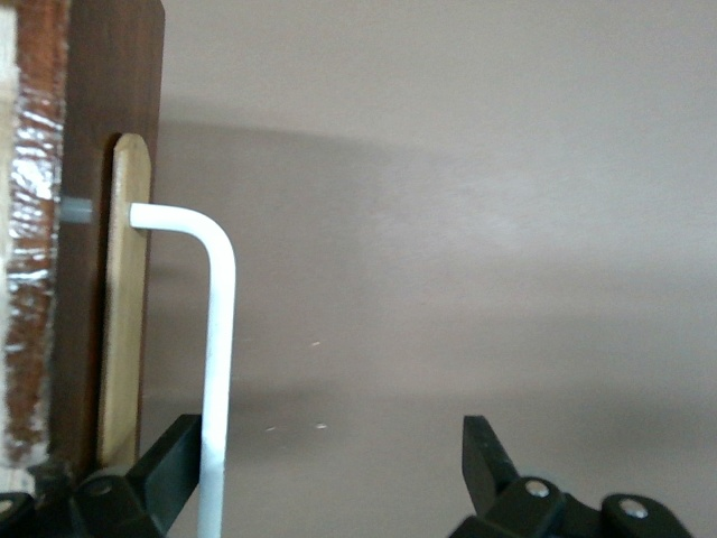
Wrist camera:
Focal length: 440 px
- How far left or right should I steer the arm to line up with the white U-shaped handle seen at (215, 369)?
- 0.033 meters to the left
